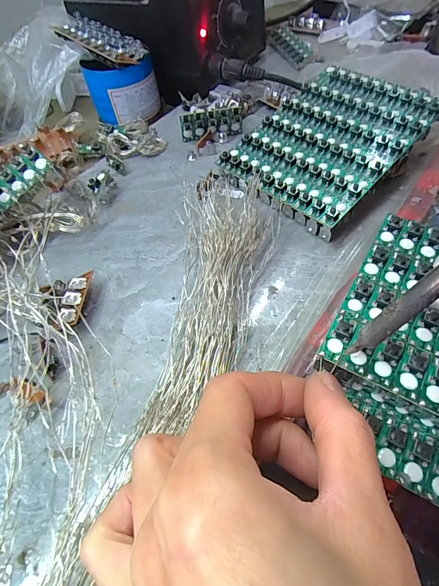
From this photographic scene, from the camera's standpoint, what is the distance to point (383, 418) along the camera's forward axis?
0.449 feet

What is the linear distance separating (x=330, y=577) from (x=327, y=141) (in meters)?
0.228

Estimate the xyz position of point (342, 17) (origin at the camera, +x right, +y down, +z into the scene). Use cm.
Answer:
(13.3, -29.7, 38.0)

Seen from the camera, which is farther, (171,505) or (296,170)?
(296,170)

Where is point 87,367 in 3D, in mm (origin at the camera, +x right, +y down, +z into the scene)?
(-65, 37, 174)

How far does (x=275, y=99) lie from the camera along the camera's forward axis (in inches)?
11.14

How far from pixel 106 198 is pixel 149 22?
151 millimetres

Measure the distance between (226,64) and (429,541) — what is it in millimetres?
321

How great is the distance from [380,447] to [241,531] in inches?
3.33

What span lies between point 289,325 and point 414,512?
0.297 ft

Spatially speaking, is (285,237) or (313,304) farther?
(285,237)

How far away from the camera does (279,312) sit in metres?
0.186

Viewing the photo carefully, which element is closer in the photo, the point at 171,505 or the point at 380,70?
the point at 171,505

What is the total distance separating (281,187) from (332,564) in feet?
0.615

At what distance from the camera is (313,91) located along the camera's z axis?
0.255 m

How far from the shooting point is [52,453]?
15.3 cm

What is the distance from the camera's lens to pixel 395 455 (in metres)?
0.129

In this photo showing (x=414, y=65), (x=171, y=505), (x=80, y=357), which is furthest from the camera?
(x=414, y=65)

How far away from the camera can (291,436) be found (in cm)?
12.1

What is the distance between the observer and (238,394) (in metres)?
0.107

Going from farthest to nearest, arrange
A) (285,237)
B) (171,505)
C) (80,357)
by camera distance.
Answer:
(285,237) > (80,357) > (171,505)

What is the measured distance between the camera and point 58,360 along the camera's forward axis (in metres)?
0.176

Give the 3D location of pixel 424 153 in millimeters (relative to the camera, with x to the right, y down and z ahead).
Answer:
(147, -100, 250)
